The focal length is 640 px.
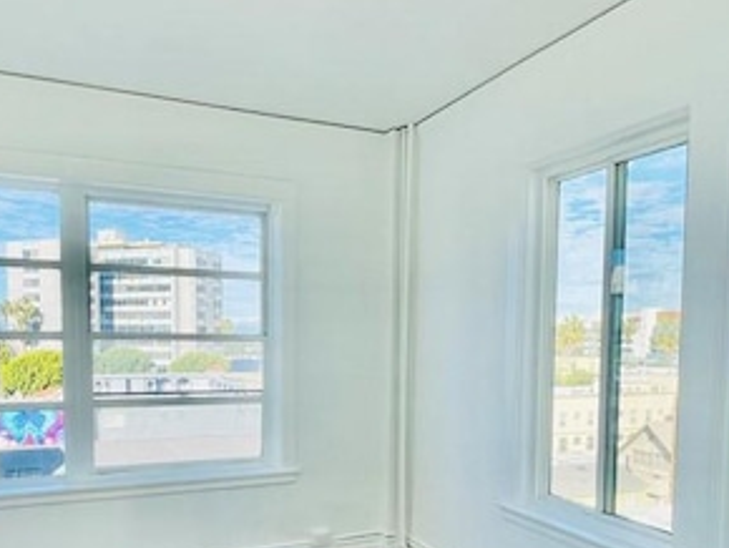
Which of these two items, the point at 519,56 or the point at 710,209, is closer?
the point at 710,209

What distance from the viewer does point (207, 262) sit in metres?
3.64

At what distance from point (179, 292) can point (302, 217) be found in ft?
2.68

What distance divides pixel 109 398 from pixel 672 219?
2769 millimetres

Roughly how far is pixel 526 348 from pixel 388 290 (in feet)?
3.91

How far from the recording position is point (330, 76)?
10.6ft

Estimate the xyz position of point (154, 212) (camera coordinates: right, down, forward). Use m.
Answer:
(-1.12, -0.29, 3.54)

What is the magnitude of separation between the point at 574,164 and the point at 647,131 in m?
0.39

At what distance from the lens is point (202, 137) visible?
3.59 metres

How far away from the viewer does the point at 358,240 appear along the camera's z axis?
3.92m

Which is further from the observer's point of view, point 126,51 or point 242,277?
point 242,277

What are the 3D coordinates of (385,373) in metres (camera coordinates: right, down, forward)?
(0.13, 0.64, 3.90)

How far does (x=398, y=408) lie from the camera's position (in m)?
3.82

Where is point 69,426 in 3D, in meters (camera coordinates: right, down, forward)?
(-1.51, 0.80, 3.20)

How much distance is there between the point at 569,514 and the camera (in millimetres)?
2681

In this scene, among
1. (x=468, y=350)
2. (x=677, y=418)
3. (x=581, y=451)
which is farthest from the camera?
(x=468, y=350)

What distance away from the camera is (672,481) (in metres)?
2.21

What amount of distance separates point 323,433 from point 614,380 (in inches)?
69.8

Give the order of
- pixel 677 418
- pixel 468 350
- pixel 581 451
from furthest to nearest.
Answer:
pixel 468 350
pixel 581 451
pixel 677 418

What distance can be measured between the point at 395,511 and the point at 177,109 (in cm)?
259

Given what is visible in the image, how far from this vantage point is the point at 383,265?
3978 millimetres

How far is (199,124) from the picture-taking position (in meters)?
3.59
